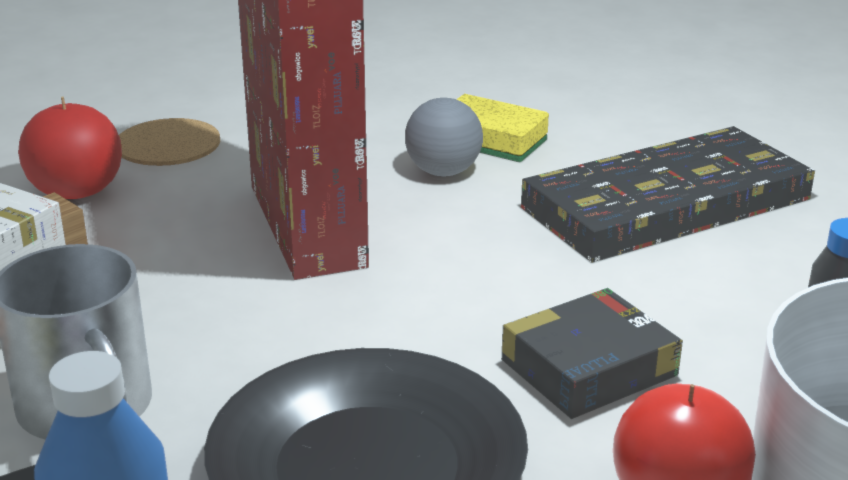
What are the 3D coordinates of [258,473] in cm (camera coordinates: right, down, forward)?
(-9.5, 13.4, 70.1)

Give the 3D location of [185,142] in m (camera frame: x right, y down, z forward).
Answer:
(-0.214, -0.088, 1.099)

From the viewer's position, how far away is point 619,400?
2.546 ft

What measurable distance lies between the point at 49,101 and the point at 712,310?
679 millimetres

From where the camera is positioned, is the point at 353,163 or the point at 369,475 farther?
the point at 353,163

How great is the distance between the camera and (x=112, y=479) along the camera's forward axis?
0.53 meters

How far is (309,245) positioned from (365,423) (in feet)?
0.61

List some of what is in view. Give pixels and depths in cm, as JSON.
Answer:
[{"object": "sponge", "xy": [508, 127], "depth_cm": 107.3}, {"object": "box", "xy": [590, 351], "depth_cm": 77.2}]

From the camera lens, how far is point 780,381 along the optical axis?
0.64m

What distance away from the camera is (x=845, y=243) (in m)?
0.75

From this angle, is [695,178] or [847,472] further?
[695,178]

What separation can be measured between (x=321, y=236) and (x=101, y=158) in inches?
8.42

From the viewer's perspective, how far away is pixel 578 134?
3.697 ft

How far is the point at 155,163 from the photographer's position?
3.497 feet

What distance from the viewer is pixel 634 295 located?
0.89m

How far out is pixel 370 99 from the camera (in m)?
1.20

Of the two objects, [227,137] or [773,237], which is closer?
[773,237]

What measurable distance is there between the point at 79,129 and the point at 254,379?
1.056 feet
